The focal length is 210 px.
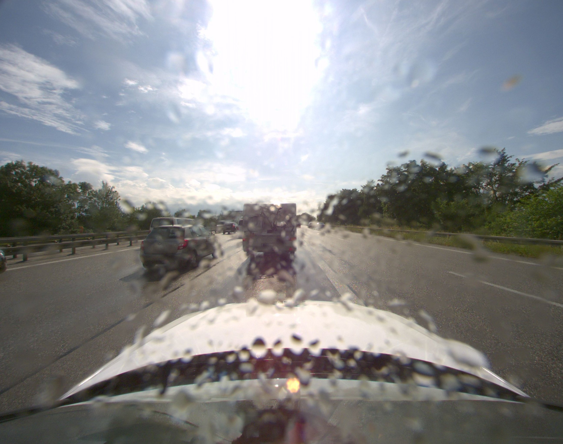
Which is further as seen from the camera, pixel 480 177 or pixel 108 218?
pixel 108 218

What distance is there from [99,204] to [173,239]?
50.2 metres

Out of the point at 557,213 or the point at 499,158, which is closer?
the point at 557,213

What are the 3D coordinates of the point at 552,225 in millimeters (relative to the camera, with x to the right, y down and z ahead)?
(12872, 215, 10164)

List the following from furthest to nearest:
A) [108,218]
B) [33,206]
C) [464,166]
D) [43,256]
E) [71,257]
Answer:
[108,218]
[33,206]
[464,166]
[43,256]
[71,257]

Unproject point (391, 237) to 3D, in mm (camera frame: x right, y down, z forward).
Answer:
(10230, 1572, 20407)

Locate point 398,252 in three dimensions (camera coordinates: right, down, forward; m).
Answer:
(5.51, 1.52, 10.28)

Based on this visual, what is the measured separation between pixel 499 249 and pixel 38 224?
48.9m

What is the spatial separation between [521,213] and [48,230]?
166 ft

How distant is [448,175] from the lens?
24.6m

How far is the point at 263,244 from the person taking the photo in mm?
8253

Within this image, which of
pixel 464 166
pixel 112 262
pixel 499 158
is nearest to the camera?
pixel 112 262

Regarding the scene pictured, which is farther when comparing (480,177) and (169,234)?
(480,177)

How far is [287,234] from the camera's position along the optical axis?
313 inches

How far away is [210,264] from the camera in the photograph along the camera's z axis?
7.76 m

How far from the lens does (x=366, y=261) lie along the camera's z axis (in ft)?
26.4

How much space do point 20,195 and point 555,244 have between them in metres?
52.3

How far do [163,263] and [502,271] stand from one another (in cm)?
1015

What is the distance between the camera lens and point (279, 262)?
8.18 m

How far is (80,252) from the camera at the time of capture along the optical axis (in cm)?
1211

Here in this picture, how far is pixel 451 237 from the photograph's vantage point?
1346 cm

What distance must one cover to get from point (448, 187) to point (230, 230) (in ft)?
87.0

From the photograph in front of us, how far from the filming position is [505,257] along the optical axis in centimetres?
874
